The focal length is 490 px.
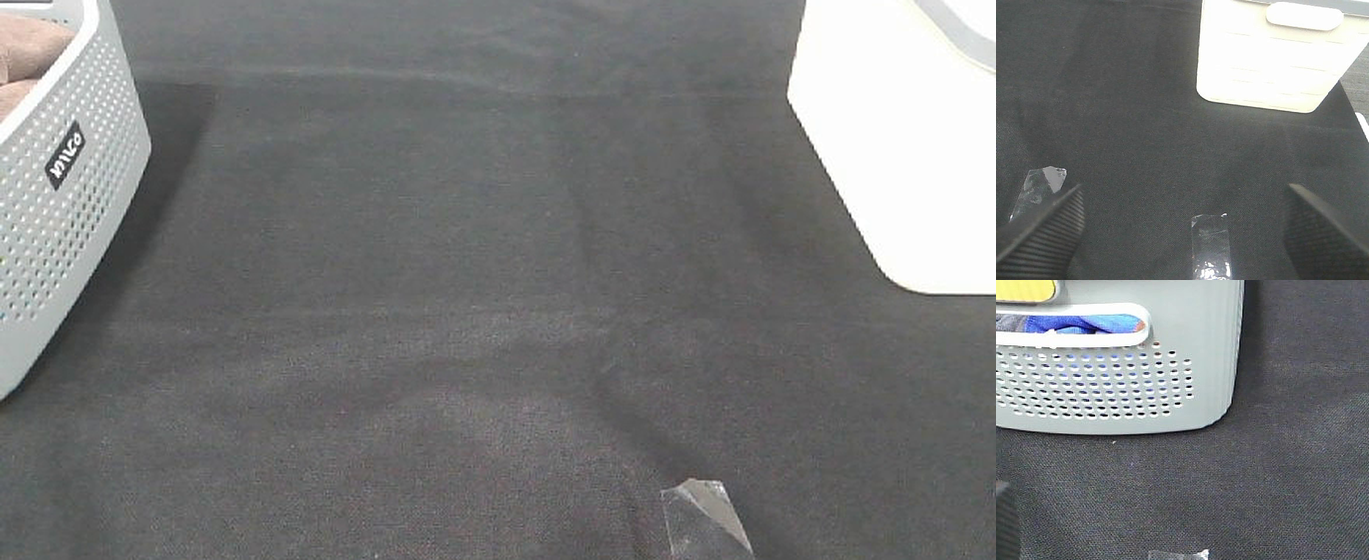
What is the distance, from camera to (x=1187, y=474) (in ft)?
1.357

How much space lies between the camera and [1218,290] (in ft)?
1.008

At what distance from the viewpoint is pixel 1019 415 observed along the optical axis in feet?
1.385

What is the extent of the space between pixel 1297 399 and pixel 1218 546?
16.0 cm

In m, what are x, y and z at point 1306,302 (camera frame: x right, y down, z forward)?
(0.139, -0.131, 0.531)

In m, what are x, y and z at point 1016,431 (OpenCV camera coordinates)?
(-0.148, 0.009, 0.452)

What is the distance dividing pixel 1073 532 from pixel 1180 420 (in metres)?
0.122

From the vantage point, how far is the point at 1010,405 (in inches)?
16.10

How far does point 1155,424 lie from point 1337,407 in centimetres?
16.8

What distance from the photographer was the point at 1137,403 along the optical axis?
1.300 feet

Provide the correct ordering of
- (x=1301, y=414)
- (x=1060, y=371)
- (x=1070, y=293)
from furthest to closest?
(x=1301, y=414)
(x=1060, y=371)
(x=1070, y=293)

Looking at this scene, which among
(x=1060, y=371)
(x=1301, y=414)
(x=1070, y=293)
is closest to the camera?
(x=1070, y=293)

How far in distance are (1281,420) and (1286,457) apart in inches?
1.56

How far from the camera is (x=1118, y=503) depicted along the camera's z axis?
402mm

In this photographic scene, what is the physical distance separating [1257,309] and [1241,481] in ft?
0.707

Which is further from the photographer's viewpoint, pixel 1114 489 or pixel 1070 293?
pixel 1114 489

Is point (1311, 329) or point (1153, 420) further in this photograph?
point (1311, 329)

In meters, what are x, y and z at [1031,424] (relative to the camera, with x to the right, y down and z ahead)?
(-0.129, 0.003, 0.431)

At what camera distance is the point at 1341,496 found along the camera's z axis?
0.391 meters

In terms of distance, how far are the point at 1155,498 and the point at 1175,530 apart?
0.033 meters

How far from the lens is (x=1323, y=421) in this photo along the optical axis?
43.4cm

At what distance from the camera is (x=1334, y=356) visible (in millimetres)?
480

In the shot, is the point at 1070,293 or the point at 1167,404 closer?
the point at 1070,293
